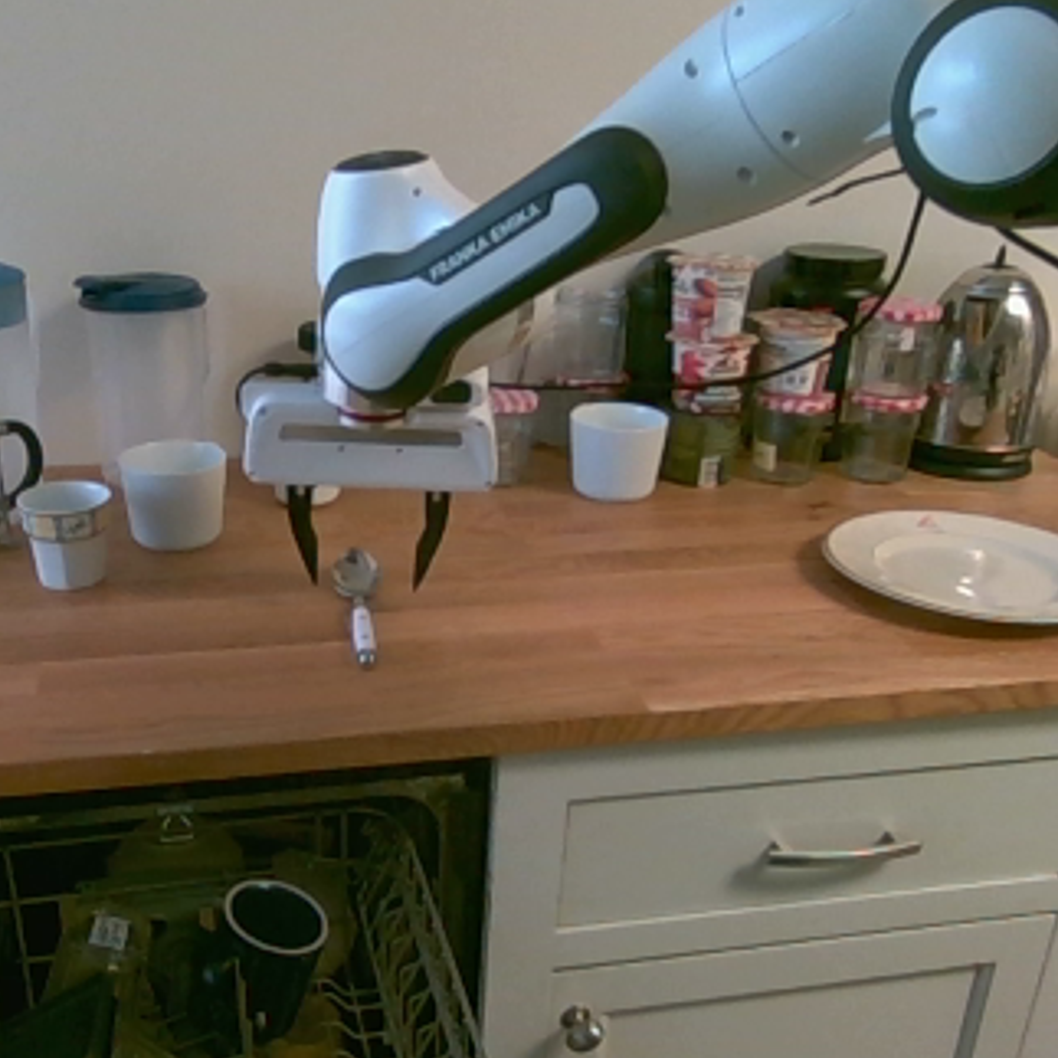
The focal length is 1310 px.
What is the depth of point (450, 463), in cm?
101.8
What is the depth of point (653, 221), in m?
0.710
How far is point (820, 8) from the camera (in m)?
0.629
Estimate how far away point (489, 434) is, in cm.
99.5
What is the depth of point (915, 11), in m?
0.606
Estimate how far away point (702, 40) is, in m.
0.686
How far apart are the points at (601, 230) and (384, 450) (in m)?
0.332
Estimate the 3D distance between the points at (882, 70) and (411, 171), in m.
0.338
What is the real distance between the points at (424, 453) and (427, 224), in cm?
19.0
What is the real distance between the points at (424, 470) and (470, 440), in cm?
4.4
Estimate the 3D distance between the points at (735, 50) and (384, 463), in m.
0.429
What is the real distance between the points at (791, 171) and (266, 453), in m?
0.462
